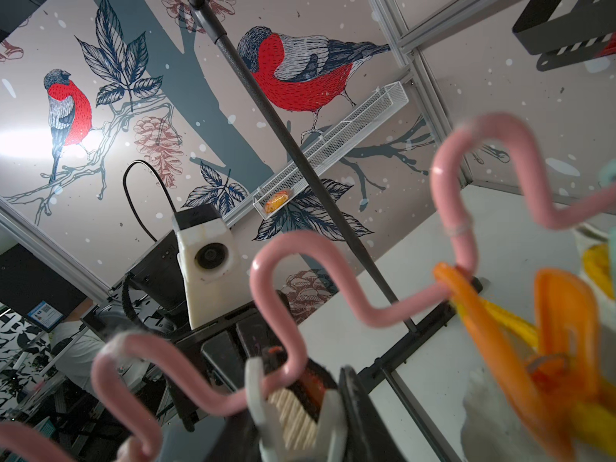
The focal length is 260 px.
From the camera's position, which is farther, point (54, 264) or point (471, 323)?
point (54, 264)

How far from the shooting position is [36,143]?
23.51 inches

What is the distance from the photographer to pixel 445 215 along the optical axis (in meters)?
0.08

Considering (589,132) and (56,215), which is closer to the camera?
(589,132)

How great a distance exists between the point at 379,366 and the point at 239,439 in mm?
518

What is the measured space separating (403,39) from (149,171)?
722 millimetres

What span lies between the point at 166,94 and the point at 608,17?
0.74 metres

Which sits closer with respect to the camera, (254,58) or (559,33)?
(559,33)

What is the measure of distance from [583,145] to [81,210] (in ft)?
3.70

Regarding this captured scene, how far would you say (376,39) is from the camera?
68.1 centimetres

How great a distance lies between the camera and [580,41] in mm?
268

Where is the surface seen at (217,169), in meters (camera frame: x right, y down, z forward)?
(-0.248, -0.158, 0.700)

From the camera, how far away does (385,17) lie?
2.125 ft

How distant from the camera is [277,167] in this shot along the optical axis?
0.73 m

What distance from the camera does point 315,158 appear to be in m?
0.69

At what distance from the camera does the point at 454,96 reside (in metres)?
0.69

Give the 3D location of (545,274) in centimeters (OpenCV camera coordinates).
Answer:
(8.8, 1.5, 9.9)
